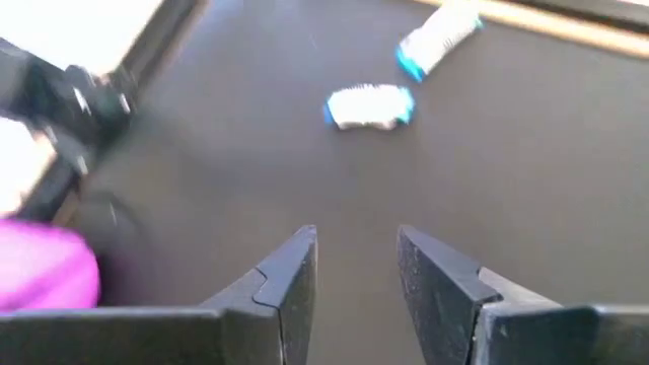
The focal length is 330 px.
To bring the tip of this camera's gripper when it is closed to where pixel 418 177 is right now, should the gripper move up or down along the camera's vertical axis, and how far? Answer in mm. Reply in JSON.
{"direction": "up", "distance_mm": 23}

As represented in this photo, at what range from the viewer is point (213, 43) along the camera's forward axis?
46.8cm

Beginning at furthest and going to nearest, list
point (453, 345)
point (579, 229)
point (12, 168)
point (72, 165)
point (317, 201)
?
point (12, 168) → point (72, 165) → point (317, 201) → point (579, 229) → point (453, 345)

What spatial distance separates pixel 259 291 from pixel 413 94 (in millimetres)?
325

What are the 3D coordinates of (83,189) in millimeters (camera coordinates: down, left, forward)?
(9, 361, 474)

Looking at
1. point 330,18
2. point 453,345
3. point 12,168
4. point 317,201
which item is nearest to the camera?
point 453,345

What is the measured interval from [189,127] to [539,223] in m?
0.418

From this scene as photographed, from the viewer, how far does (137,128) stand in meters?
0.471

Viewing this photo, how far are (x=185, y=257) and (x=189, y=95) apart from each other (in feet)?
0.725

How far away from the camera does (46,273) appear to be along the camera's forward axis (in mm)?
345

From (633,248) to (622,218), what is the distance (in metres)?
0.024

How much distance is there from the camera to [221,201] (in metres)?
0.392

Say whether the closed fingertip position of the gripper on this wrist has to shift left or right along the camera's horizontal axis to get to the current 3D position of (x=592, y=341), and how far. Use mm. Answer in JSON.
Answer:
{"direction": "right", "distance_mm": 19}

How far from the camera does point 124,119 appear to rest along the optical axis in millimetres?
474

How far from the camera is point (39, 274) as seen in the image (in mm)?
338

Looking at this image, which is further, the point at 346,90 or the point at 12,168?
the point at 12,168

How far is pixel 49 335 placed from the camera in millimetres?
34

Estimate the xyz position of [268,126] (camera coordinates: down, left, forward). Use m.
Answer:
(-0.069, 0.076, 0.398)

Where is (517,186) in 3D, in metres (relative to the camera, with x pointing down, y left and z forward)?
(0.003, -0.167, 0.292)

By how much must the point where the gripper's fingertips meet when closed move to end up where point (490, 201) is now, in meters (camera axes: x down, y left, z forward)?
(-0.002, -0.134, 0.187)

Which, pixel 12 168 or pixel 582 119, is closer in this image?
pixel 582 119

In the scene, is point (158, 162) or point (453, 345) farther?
point (158, 162)

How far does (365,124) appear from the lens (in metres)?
0.357

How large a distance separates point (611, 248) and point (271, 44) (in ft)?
1.382

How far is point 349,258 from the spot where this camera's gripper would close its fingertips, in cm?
22.3

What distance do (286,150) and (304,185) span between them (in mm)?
50

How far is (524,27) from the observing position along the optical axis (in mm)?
328
